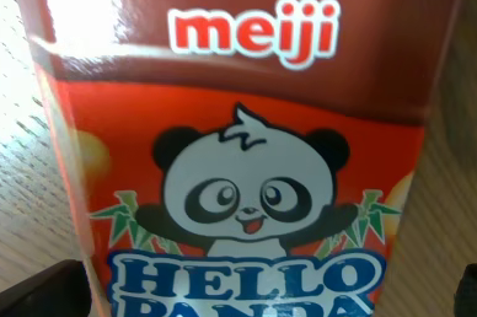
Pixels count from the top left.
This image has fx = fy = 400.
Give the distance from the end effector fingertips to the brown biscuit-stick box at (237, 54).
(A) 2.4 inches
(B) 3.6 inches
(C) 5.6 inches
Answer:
A
